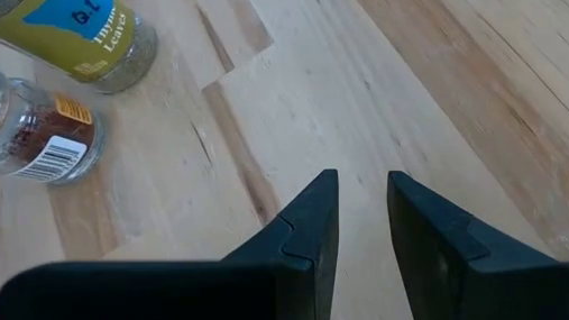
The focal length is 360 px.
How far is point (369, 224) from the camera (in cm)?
14.2
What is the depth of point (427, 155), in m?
0.145
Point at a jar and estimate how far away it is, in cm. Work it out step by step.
Position in the image: (33, 130)
Endpoints: (16, 176), (38, 88)
Span in the image = √((38 - 16)² + (176 - 88)²) = 91 px
Physical span ≈ 3.8 cm
Depth = focal length · physical span / span in the image = 360 · 3.8 / 91 = 15.0 cm
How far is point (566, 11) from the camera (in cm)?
15.2
